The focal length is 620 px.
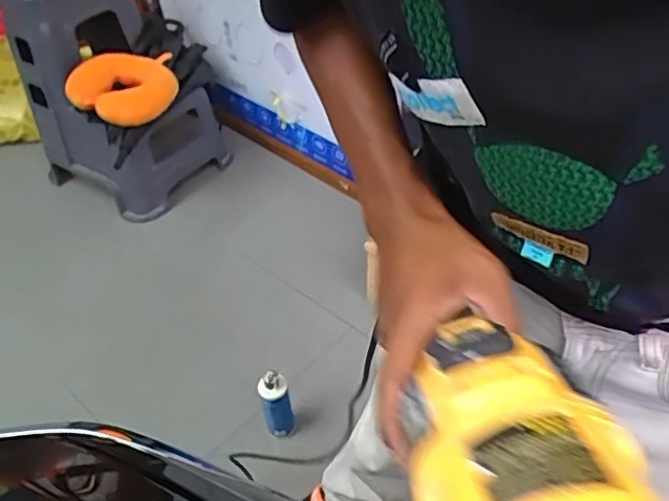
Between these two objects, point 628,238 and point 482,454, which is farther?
point 628,238

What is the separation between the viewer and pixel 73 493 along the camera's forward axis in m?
0.869

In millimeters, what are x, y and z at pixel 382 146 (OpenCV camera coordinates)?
(32, -69, 415)

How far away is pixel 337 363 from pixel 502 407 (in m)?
1.297

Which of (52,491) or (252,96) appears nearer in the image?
(52,491)

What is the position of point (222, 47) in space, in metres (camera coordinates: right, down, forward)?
(-0.384, -0.698, 2.146)

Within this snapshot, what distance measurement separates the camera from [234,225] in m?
2.292

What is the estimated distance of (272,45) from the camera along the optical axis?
76.71 inches

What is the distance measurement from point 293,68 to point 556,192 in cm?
174.1

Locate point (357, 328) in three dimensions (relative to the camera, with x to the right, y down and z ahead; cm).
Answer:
(5.7, 19.9, 158.7)

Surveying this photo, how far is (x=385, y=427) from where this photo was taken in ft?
1.090

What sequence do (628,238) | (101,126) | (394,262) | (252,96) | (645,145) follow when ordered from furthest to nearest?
(252,96) > (101,126) > (394,262) > (628,238) > (645,145)

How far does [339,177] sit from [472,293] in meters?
1.776

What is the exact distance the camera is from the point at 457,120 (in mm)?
321

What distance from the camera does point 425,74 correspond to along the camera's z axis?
0.311 m

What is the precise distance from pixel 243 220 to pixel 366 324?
876 mm

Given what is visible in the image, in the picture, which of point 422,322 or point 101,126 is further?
point 101,126

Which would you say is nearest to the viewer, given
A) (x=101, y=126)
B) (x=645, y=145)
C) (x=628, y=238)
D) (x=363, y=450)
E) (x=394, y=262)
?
(x=645, y=145)

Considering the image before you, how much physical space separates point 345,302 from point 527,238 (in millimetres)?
1261

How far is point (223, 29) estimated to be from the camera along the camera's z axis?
2095 mm

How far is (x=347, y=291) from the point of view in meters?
1.661

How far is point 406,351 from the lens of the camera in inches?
13.30

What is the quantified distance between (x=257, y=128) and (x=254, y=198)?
10.12 inches
